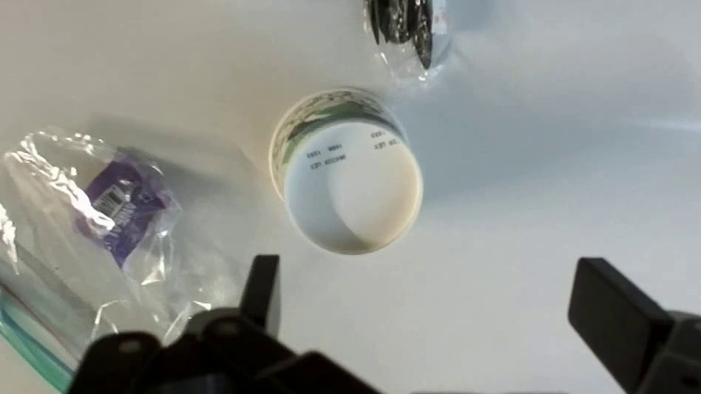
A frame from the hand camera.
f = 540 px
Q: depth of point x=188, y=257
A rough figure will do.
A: Point x=188, y=257 sits about 35 cm away.
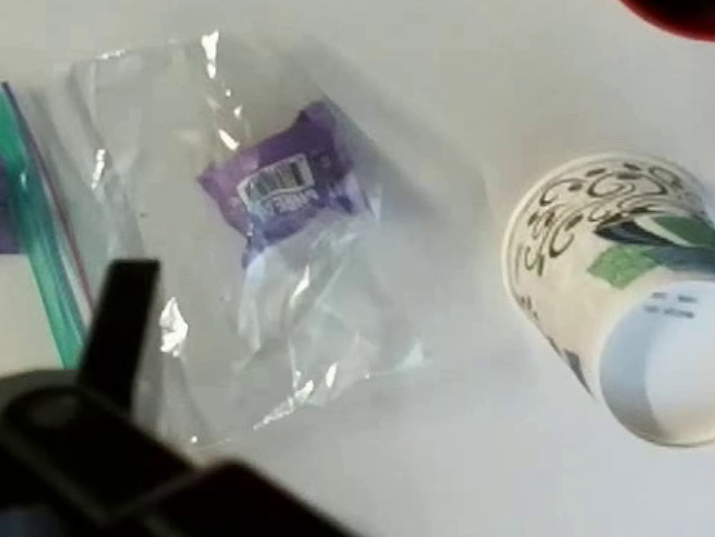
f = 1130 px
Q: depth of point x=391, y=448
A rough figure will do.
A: Point x=391, y=448 sits about 52 cm away.
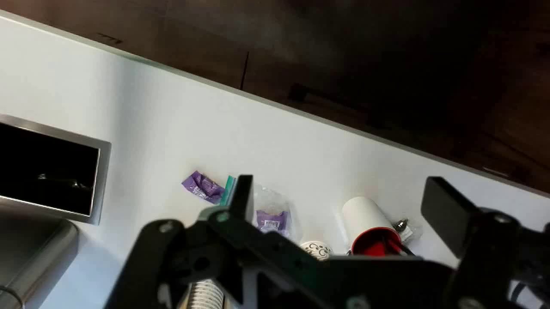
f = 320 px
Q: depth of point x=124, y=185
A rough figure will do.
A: Point x=124, y=185 sits about 59 cm away.
